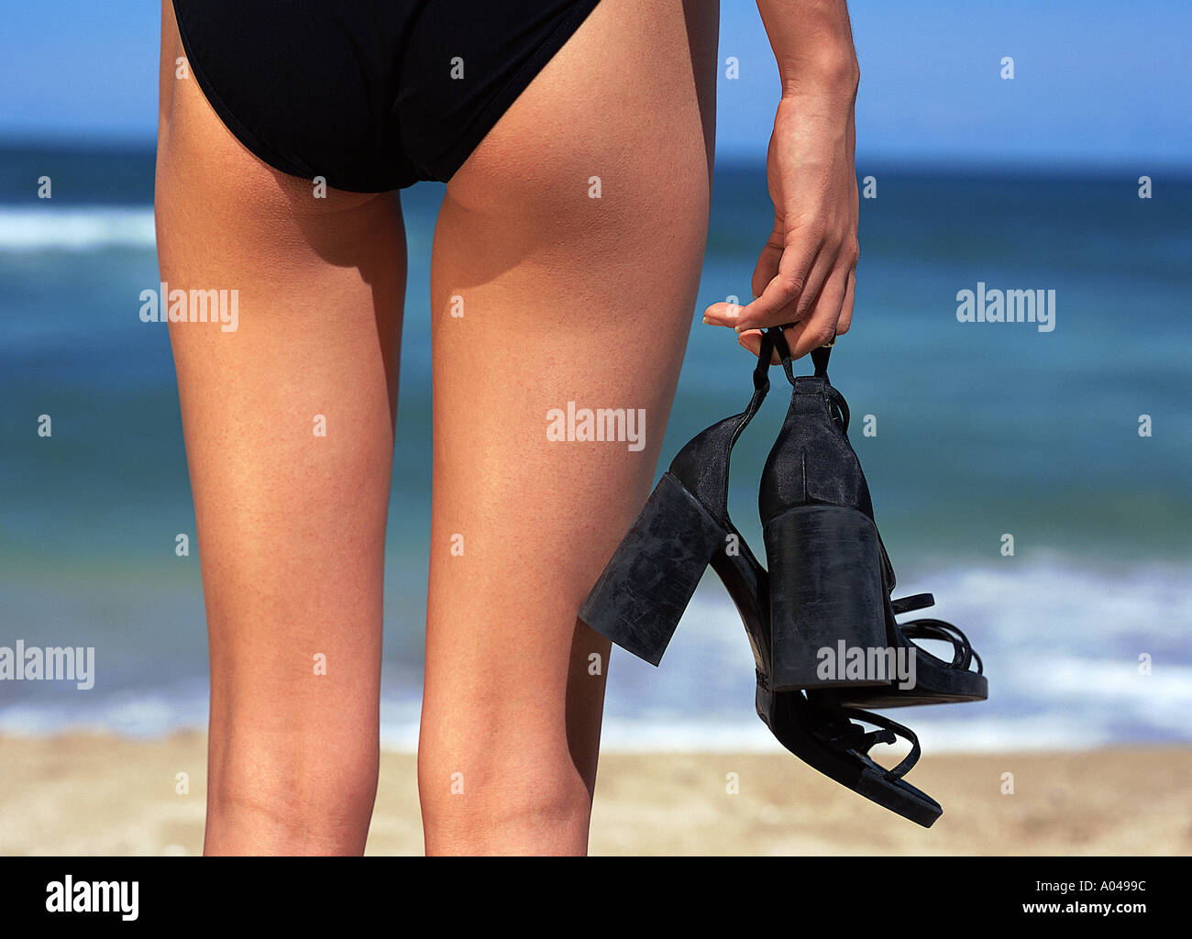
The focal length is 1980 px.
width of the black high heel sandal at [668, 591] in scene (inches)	2.9
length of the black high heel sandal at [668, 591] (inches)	8.9
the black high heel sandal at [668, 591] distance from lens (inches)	40.3
